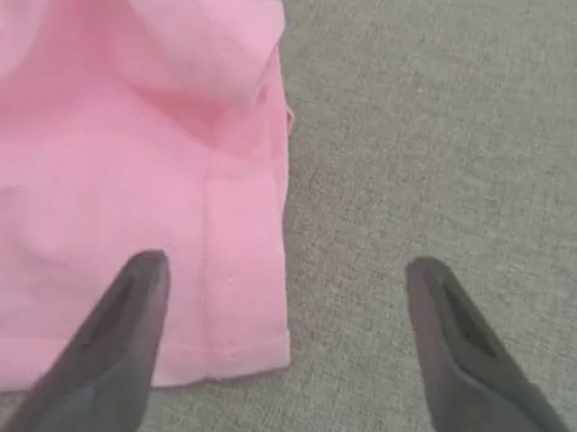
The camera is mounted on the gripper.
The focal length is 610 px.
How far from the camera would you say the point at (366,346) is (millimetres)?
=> 164 millimetres
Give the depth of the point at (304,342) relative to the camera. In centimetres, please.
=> 16.4 centimetres
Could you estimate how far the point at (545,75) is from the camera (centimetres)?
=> 22.9 centimetres
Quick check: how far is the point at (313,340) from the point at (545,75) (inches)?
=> 5.5 inches
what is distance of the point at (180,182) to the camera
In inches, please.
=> 6.6 inches
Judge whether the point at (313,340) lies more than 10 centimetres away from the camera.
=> yes
